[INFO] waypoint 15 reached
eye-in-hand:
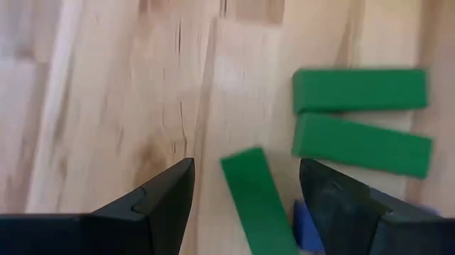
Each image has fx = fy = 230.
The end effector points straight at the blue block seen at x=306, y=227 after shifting 3 cm right and 4 cm down.
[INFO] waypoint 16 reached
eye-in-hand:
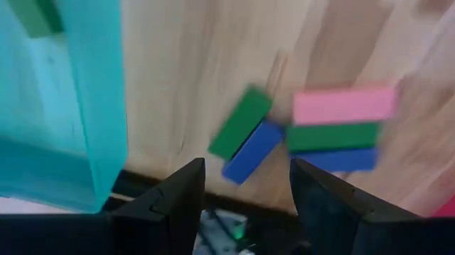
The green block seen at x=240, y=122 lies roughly 10 cm from the fingertips.
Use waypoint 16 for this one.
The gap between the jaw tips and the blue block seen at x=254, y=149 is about 11 cm.
